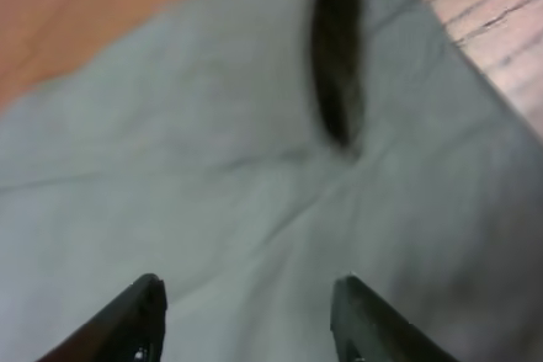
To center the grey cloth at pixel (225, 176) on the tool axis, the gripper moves 1.1 cm left and 2.3 cm down.
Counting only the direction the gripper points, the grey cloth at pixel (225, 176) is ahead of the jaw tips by 10.3 cm.
